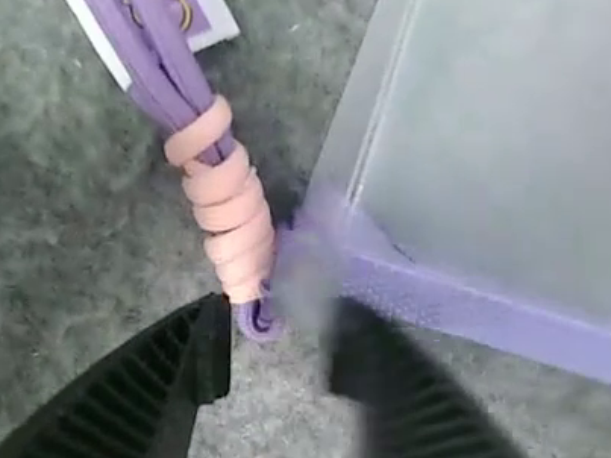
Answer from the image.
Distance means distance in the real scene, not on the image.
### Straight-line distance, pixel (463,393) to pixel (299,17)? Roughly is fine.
About 8 centimetres

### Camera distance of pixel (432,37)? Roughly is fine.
About 15 centimetres

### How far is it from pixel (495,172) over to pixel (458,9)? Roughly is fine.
About 4 centimetres

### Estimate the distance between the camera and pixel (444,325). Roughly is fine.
About 16 centimetres

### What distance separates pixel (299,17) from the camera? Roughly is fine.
About 15 centimetres

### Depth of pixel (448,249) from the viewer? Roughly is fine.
About 16 centimetres

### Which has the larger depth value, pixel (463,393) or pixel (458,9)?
Pixel (458,9)

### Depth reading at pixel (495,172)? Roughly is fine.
About 15 centimetres

